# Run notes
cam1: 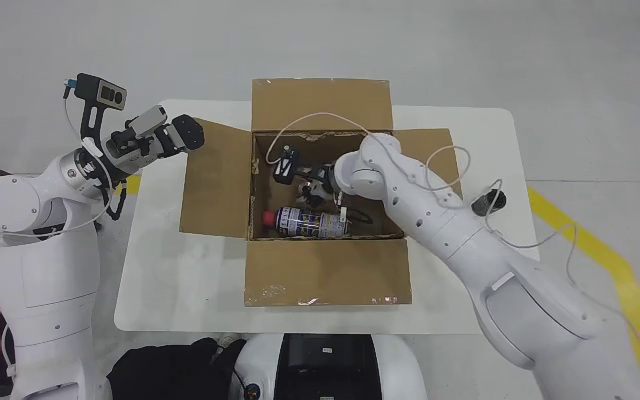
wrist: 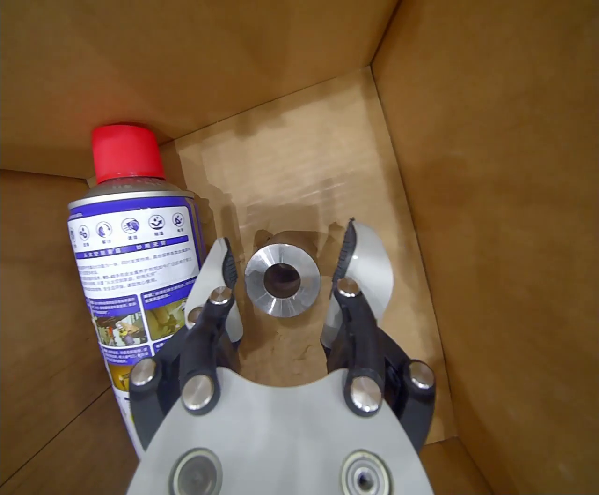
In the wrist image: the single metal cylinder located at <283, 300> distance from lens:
0.110 m
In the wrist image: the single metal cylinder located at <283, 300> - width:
0.037 m
